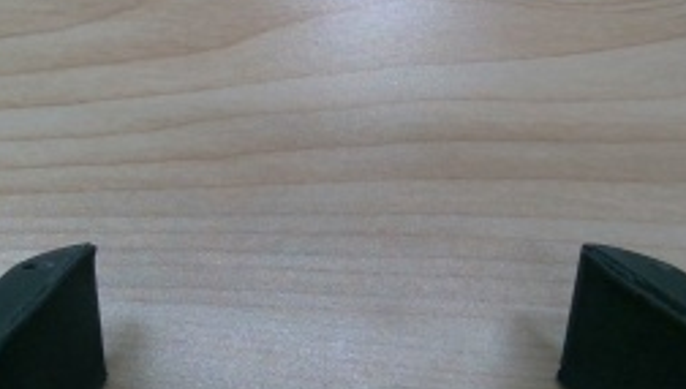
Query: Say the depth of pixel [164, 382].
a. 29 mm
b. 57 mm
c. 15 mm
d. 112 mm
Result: d
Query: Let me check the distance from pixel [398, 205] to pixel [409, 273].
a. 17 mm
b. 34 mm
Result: a
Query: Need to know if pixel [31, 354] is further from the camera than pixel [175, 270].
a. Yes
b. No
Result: b
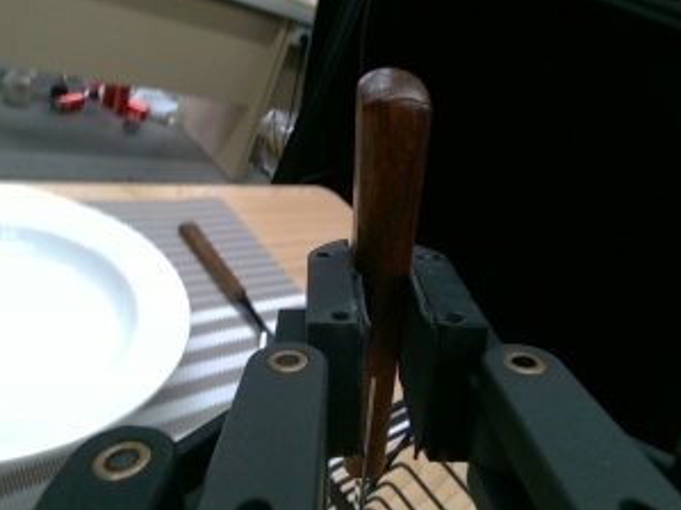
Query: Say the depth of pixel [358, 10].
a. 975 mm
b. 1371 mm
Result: b
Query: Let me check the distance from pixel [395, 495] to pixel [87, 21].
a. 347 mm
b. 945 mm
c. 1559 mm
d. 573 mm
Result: c
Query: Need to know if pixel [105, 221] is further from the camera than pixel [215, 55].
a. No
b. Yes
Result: a
